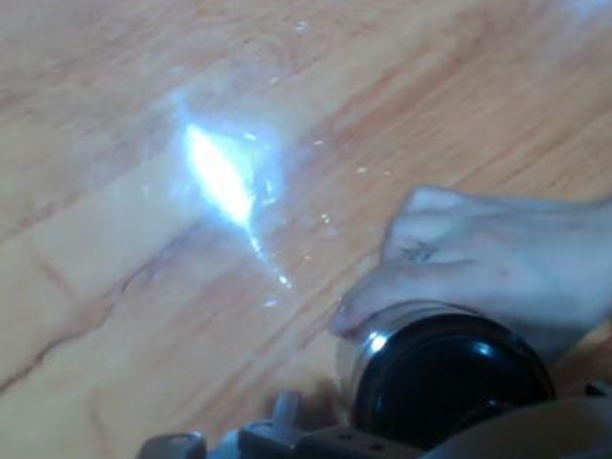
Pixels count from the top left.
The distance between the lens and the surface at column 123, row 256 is 31.2 cm.
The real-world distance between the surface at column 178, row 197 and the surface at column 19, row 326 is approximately 9.5 cm.
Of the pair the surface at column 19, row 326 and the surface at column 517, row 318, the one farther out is the surface at column 19, row 326.
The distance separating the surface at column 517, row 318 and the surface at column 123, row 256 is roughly 18.1 cm.
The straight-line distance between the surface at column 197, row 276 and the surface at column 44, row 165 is 8.8 cm.
